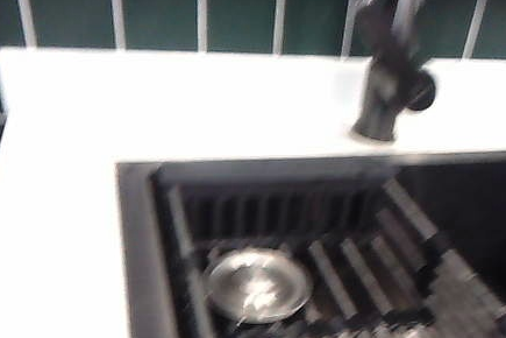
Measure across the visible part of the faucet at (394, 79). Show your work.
True span ≈ 12.8 cm
Endpoints: (393, 139), (397, 0)
Span in pixels = √((397 - 393)² + (139 - 0)²) = 139 px
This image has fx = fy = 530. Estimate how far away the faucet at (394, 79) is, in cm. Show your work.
Distance = focal length · true span / span in pixels = 530 · 12.8 / 139 = 48.8 cm
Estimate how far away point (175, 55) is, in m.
0.520
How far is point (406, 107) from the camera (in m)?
0.466
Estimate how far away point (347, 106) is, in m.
0.593
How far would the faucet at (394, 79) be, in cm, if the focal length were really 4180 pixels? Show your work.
Distance = focal length · true span / span in pixels = 4180 · 12.8 / 139 = 384.9 cm
